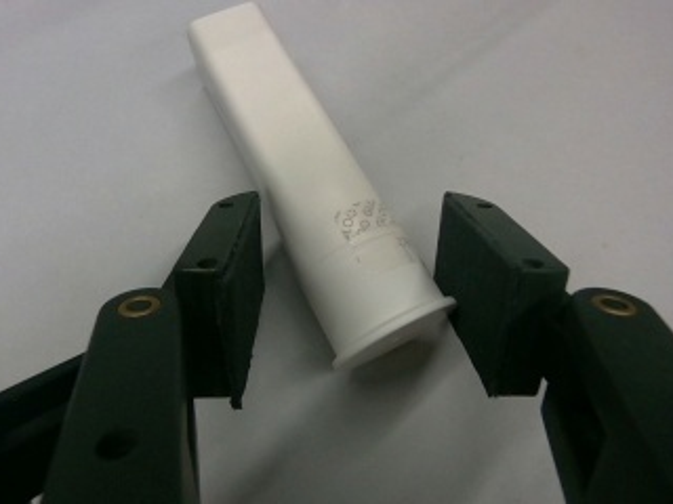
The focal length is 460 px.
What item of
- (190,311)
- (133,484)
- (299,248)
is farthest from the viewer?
(299,248)

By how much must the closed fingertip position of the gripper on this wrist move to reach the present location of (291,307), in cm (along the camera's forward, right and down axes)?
(0.0, -1.1, 1.8)

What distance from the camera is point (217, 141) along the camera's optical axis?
124 millimetres

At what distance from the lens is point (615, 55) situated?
0.476 feet

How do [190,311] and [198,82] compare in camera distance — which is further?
[198,82]

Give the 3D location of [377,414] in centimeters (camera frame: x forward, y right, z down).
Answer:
(10.0, 0.9, 3.6)

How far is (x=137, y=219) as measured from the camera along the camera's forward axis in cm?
11.3

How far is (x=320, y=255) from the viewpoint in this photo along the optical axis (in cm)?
9.2

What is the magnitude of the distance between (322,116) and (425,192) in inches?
1.40

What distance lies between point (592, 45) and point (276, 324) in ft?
0.43

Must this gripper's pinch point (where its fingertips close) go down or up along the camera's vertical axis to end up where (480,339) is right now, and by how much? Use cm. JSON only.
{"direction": "down", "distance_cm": 1.9}

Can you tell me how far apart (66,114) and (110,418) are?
10.8 cm

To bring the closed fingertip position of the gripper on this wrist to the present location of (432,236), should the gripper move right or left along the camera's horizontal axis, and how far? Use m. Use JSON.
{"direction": "right", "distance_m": 0.024}

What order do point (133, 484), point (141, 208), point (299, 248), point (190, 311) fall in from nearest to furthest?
point (133, 484) → point (190, 311) → point (299, 248) → point (141, 208)

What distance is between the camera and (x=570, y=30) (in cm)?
14.8

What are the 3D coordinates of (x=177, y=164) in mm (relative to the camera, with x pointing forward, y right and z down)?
(120, -42, -23)

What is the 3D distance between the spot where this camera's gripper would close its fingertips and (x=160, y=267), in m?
0.04

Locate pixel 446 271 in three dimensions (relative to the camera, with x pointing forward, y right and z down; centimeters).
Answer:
(9.0, 2.1, 0.4)

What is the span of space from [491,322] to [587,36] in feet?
0.40

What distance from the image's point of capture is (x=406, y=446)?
3.88 inches

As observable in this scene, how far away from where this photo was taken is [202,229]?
81 millimetres

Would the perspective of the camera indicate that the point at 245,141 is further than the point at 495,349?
Yes

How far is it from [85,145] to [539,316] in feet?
0.38

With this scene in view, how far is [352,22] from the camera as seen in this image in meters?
0.14

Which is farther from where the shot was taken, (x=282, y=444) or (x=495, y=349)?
(x=282, y=444)

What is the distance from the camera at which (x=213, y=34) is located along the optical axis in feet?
0.36

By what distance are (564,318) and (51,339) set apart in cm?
10.4
